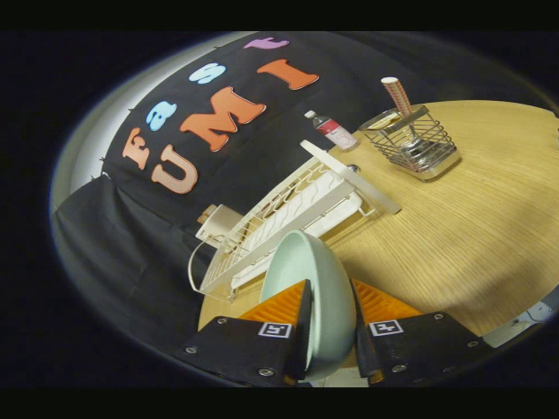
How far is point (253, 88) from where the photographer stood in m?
0.647

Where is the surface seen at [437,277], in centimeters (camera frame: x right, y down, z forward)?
(12.4, 6.4, 10.5)

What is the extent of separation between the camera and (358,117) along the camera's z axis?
66.8cm

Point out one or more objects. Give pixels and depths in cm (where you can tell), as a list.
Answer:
- pale green plate [315, 291]
- metal wire basket [413, 145]
- wooden table [466, 220]: 10.6 cm
- white wire dish rack [291, 209]
- small beige box [216, 224]: 67.8 cm
- spoon [402, 108]

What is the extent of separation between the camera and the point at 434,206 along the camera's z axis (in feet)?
0.488

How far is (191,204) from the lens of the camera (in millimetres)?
982

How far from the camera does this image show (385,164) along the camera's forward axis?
28.7 cm

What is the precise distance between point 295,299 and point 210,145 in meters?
0.872

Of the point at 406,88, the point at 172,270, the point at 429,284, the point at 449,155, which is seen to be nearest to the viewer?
the point at 429,284

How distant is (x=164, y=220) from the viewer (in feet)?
3.432

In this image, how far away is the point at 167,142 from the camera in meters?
0.802

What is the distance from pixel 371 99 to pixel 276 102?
1.311ft

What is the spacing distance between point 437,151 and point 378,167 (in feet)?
0.450

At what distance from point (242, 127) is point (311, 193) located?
0.538 m

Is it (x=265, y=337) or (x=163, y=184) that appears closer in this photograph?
(x=265, y=337)

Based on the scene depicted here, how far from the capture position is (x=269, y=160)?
2.686ft

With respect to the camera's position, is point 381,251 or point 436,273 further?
point 381,251

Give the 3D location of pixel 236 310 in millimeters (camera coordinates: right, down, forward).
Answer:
(-110, 256, 369)
